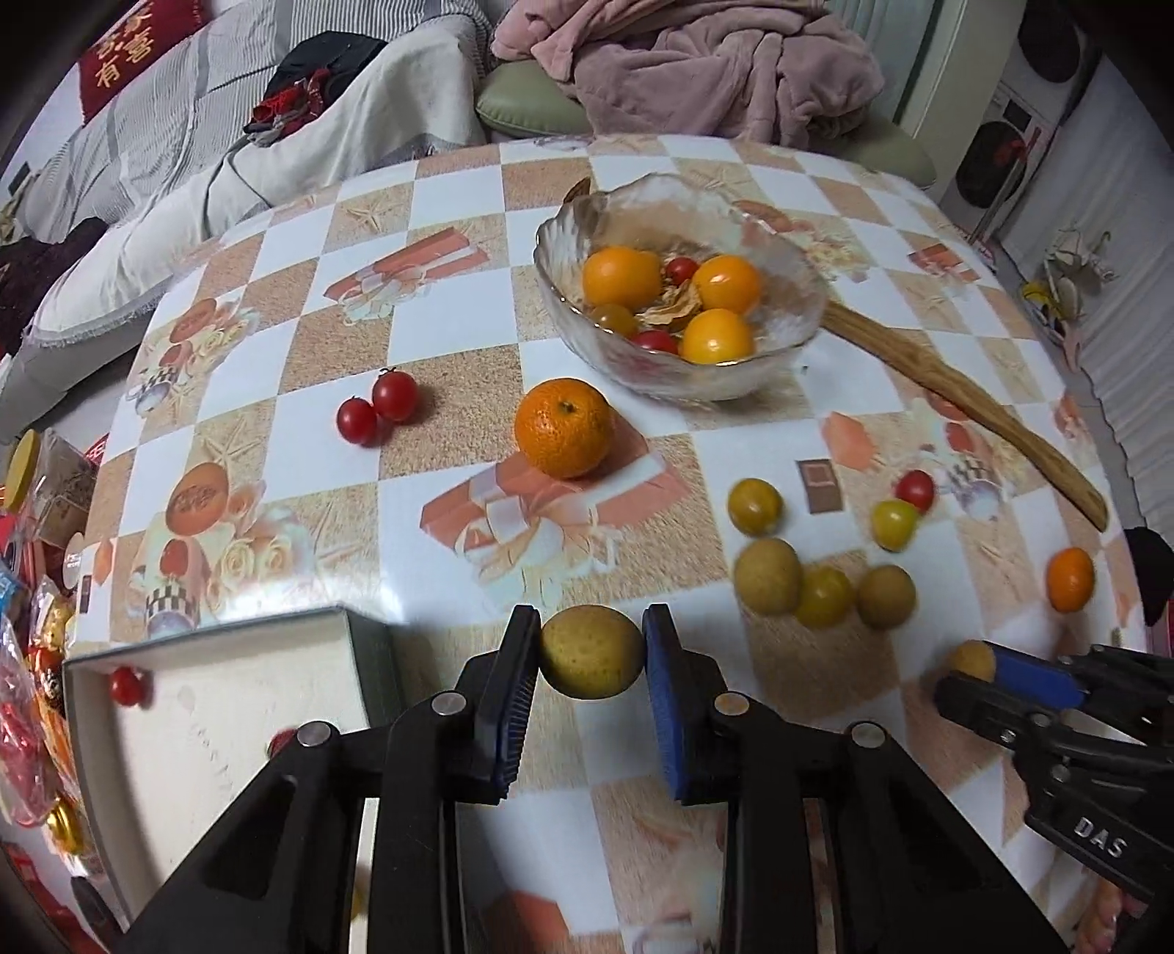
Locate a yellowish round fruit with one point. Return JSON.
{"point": [591, 652]}

